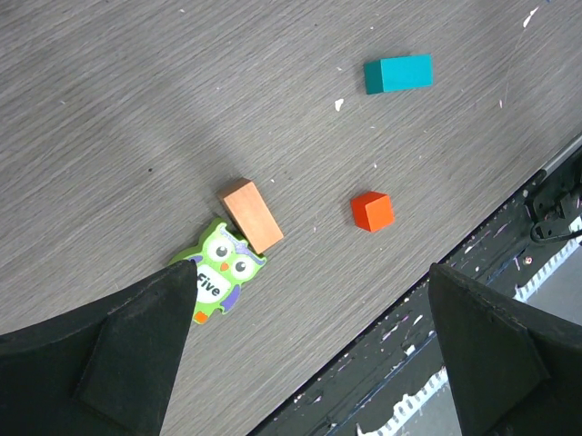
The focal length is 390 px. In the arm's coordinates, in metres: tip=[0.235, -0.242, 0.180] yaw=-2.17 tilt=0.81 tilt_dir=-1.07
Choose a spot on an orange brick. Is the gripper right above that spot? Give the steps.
Orange brick: at (370, 204)
Going straight down, the gripper lands at: (225, 213)
Offset right in the picture ≈ 0.117 m
Offset up in the picture ≈ 0.000 m
Picture right, in the arm's axes = (cos(yaw), sin(yaw)) = (cos(-2.17), sin(-2.17)) = (-0.564, -0.826)
Picture up, in the arm's axes = (-sin(yaw), cos(yaw)) = (0.826, -0.564)
Move = offset right × picture right + offset up × picture up = 0.117 × (-0.564, -0.826) + 0.000 × (0.826, -0.564) = (-0.066, -0.097) m
Target = tip + move = (0.235, -0.242) + (-0.066, -0.097) = (0.169, -0.339) m
Distance to move = √((-0.066)² + (-0.097)²) = 0.117 m
Lined up (within 0.02 m)? 0.117 ≥ 0.02, so no
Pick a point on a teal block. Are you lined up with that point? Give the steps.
Teal block: at (396, 73)
Going straight down, the gripper lands at: (225, 213)
Offset right in the picture ≈ 0.136 m
Offset up in the picture ≈ 0.105 m
Picture right, in the arm's axes = (cos(yaw), sin(yaw)) = (cos(-2.17), sin(-2.17)) = (-0.564, -0.826)
Picture up, in the arm's axes = (-sin(yaw), cos(yaw)) = (0.826, -0.564)
Move = offset right × picture right + offset up × picture up = 0.136 × (-0.564, -0.826) + 0.105 × (0.826, -0.564) = (0.010, -0.172) m
Target = tip + move = (0.235, -0.242) + (0.010, -0.172) = (0.245, -0.414) m
Distance to move = √(0.010² + (-0.172)²) = 0.172 m
Lined up (within 0.02 m)? 0.172 ≥ 0.02, so no
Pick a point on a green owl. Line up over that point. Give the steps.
Green owl: at (228, 262)
Going straight down, the gripper lands at: (225, 213)
Offset right in the picture ≈ 0.000 m
Offset up in the picture ≈ -0.037 m
Picture right, in the arm's axes = (cos(yaw), sin(yaw)) = (cos(-2.17), sin(-2.17)) = (-0.564, -0.826)
Picture up, in the arm's axes = (-sin(yaw), cos(yaw)) = (0.826, -0.564)
Move = offset right × picture right + offset up × picture up = 0.000 × (-0.564, -0.826) + (-0.037) × (0.826, -0.564) = (-0.031, 0.021) m
Target = tip + move = (0.235, -0.242) + (-0.031, 0.021) = (0.204, -0.221) m
Distance to move = √((-0.031)² + 0.021²) = 0.037 m
Lined up before moving (within 0.02 m)? 0.037 ≥ 0.02, so no
